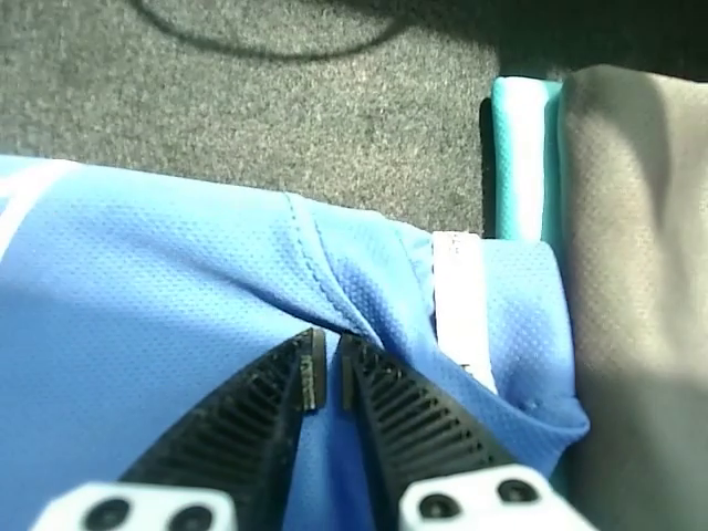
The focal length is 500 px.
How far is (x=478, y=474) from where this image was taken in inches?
3.15

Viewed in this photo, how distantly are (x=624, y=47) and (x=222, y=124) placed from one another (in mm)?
117

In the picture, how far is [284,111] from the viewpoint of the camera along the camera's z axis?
13.6 centimetres

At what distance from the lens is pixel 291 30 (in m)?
0.138

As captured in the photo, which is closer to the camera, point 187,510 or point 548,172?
point 187,510

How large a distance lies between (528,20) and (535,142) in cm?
3.8

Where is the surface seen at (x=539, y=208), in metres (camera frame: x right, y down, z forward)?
(0.051, -0.013, 0.134)

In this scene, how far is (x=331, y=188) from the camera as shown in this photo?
5.30 inches

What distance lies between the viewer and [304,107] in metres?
0.136

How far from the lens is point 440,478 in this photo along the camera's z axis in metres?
0.083

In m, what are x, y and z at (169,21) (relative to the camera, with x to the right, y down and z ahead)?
(-0.048, -0.063, 0.135)

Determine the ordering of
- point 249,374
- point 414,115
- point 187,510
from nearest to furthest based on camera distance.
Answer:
point 187,510 < point 249,374 < point 414,115

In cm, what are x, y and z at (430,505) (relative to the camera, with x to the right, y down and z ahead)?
(1.2, 3.7, 7.5)

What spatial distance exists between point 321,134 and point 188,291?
54 mm

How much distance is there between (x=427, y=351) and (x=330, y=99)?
0.072m

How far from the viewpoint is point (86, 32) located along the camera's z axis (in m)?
0.133

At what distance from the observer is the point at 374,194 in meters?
0.137

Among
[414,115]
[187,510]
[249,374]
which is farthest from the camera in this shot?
[414,115]

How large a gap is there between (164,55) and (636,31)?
134mm

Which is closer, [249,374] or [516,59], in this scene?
[249,374]

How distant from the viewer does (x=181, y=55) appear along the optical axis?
5.30 inches

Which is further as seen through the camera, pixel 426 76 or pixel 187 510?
pixel 426 76

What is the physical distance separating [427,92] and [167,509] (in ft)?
0.384
